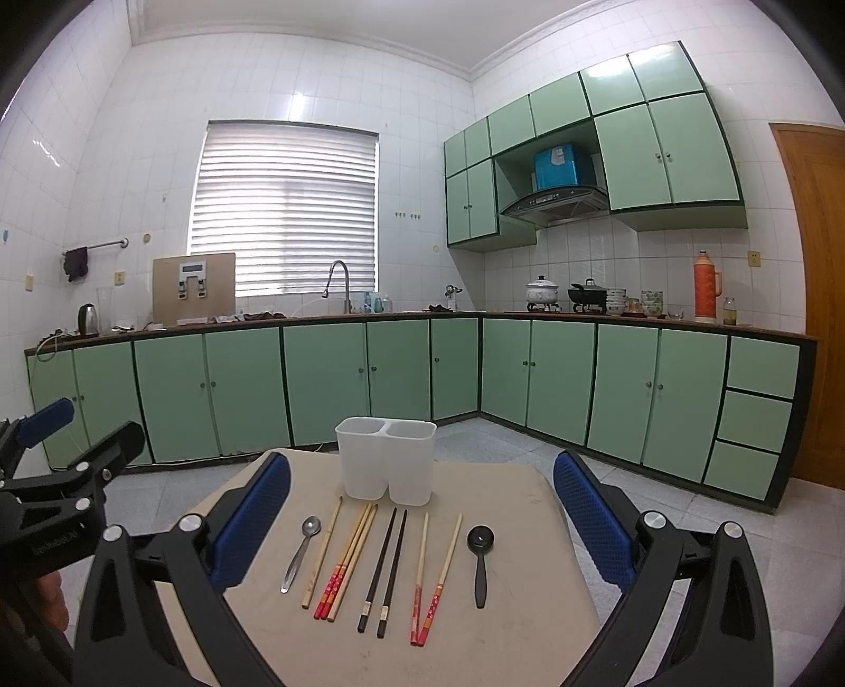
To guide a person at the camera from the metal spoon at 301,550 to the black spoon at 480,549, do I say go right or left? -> Right
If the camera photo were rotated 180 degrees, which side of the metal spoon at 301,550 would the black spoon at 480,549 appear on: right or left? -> Left
